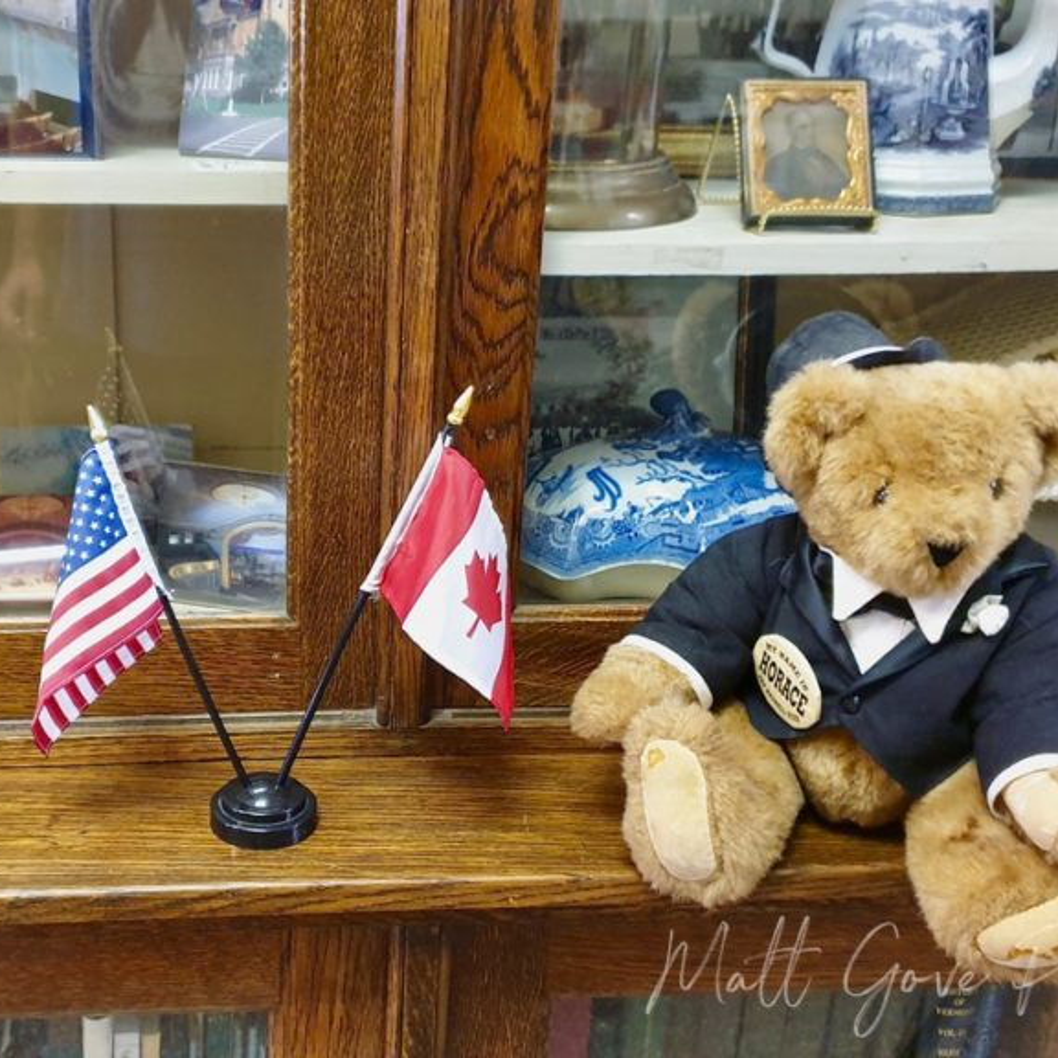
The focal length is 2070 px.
Question: What distance separates the teddy bear from the camera?
A) 114.4 centimeters
B) 444.5 centimeters
C) 876.3 centimeters
D) 225.5 centimeters
Answer: A

Question: The teddy bear seen at <893, 664> to the white shirt cuff seen at <1046, 766>, how far?
A) 23.8 centimeters
B) 37.3 centimeters
C) 15.2 centimeters
D) 9.7 centimeters
Answer: D

